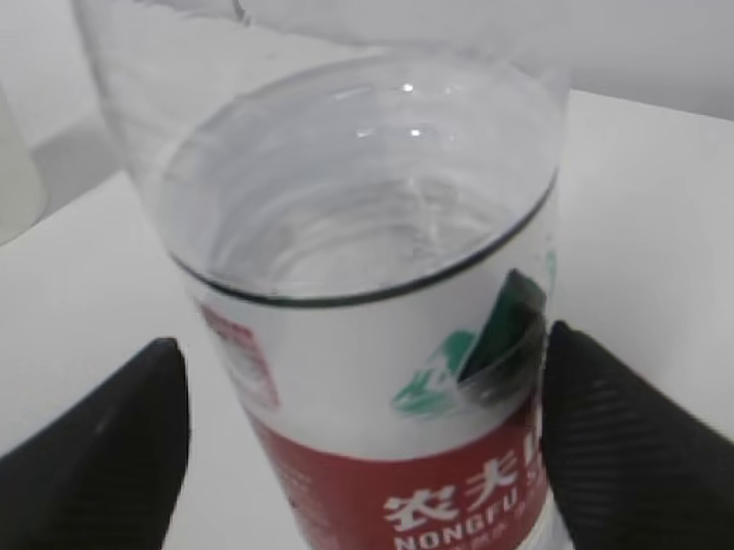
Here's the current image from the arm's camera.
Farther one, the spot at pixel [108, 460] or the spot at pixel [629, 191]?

The spot at pixel [629, 191]

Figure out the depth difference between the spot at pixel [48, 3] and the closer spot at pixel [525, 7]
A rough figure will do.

Approximately 25 cm

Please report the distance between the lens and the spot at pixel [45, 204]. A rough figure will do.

Approximately 36 cm

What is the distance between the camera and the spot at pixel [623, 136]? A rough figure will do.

Approximately 32 cm

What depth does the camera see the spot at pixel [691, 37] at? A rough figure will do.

Approximately 32 cm

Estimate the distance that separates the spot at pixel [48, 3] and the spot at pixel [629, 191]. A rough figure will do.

Approximately 55 cm

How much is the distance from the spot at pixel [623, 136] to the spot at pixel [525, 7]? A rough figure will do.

Approximately 9 cm

